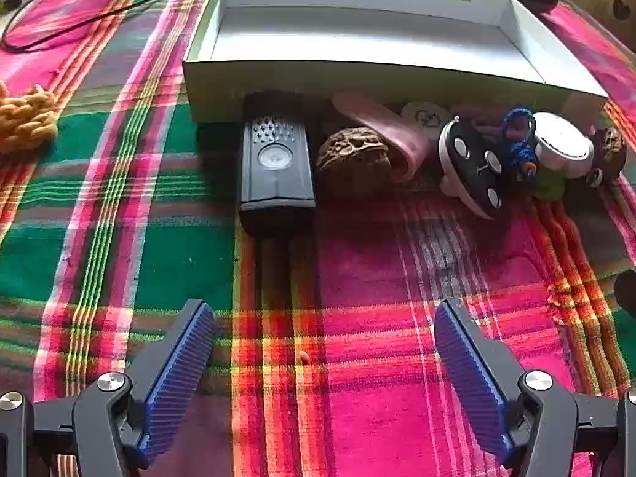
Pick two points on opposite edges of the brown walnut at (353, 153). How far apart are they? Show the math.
Real size ≈ 2.7 cm
Edges: (351, 128), (357, 196)
Apparent size = √((357 − 351)² + (196 − 128)²) = 68 px
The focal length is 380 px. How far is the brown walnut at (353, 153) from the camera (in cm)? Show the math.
Distance = focal length × real size / apparent size = 380 × 2.7 / 68 = 15.1 cm
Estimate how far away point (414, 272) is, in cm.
13.9
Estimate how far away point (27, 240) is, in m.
0.13
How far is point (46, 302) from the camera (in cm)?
11.5
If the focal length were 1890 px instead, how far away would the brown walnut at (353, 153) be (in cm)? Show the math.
Distance = focal length × real size / apparent size = 1890 × 2.7 / 68 = 75.0 cm
